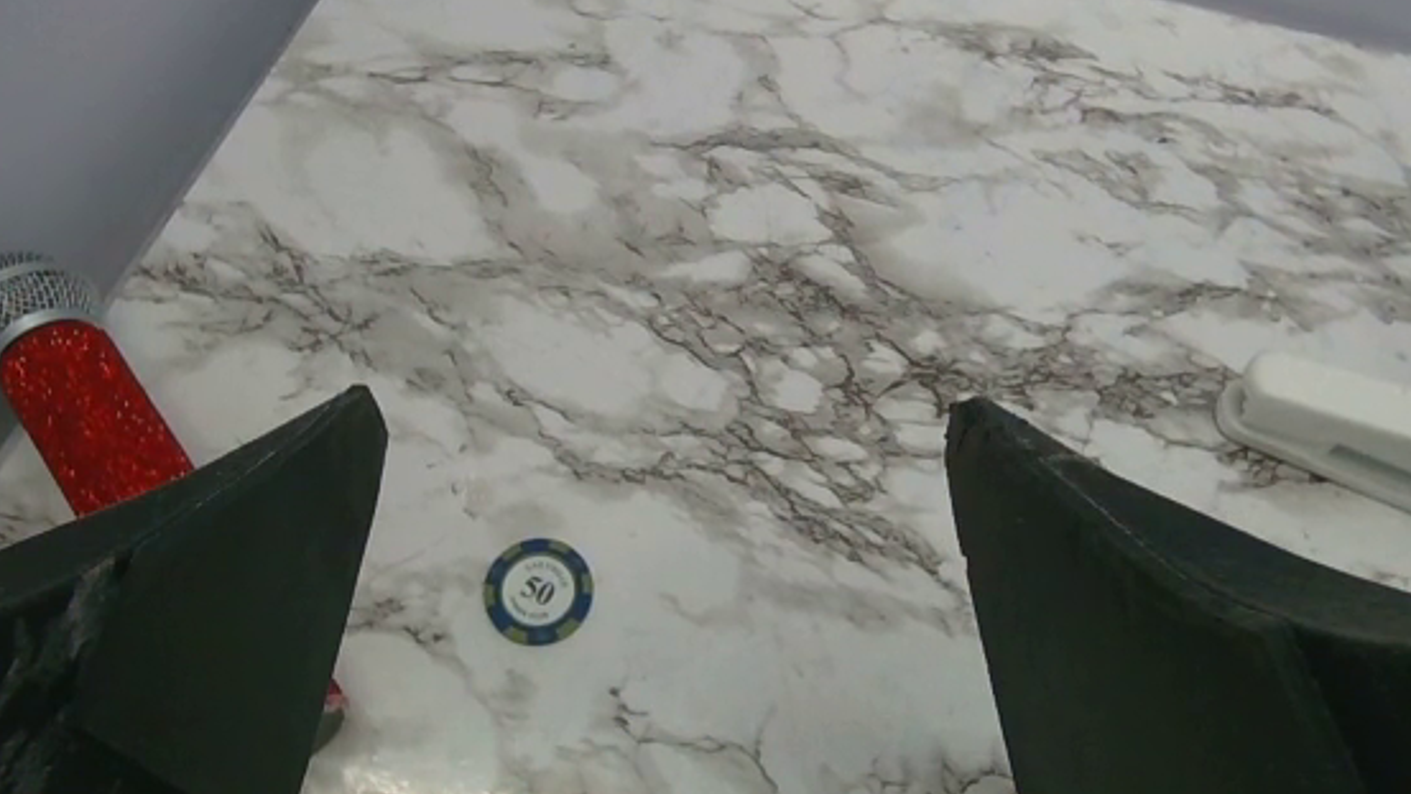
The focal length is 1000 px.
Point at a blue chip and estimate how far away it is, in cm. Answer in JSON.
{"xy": [539, 588], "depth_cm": 36.9}
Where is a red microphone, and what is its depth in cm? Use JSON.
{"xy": [77, 409], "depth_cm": 35.3}
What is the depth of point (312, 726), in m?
0.124
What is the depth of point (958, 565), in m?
0.391
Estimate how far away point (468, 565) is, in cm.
37.1
